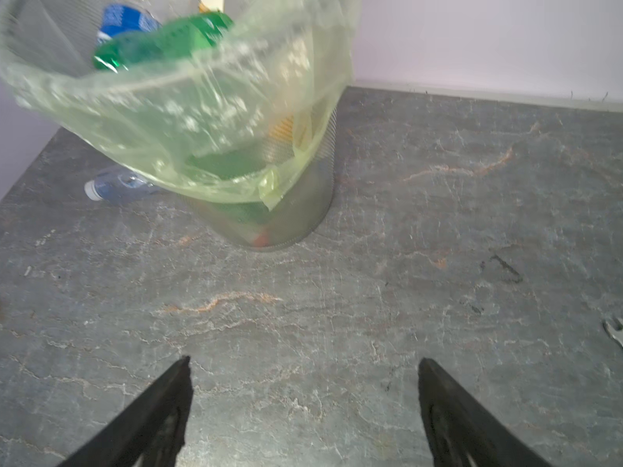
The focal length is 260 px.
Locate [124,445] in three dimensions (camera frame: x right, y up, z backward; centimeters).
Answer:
(-4.6, -4.8, -6.4)

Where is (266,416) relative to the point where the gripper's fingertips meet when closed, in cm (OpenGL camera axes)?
(-4.9, -15.4, -21.7)

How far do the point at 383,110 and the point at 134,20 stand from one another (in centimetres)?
39.0

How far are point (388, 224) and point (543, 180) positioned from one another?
0.774 ft

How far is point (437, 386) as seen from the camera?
0.266 feet

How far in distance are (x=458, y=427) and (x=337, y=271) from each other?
0.988 feet

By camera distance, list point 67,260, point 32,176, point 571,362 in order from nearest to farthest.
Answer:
point 571,362 < point 67,260 < point 32,176

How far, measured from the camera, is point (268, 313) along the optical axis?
358 millimetres

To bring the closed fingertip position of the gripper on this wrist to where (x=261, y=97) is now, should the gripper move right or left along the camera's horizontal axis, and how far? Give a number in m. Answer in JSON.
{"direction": "left", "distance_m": 0.021}

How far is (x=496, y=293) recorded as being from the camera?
0.341m

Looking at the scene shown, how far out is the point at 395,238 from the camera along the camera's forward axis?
382 millimetres

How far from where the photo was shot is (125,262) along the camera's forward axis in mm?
411

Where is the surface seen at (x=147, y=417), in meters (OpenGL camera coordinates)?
(-0.045, -0.047, -0.072)

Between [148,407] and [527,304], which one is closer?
[148,407]

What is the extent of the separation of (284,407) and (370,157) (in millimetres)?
362

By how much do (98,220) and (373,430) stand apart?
0.521m

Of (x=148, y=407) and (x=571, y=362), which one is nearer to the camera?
(x=148, y=407)

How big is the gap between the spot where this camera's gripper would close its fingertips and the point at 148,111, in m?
0.132

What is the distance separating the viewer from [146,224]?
435mm

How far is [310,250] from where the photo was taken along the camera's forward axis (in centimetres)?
38.8

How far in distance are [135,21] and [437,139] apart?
1.404ft

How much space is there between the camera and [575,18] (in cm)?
37.8

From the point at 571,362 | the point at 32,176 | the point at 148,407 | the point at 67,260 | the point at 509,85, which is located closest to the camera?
the point at 148,407

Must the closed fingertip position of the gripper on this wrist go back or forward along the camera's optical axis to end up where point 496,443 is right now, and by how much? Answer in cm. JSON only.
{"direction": "back", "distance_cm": 3.5}

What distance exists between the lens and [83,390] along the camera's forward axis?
34.4cm

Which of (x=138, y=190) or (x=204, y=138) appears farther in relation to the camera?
(x=138, y=190)

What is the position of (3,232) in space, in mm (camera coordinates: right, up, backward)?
(-562, 1, -461)
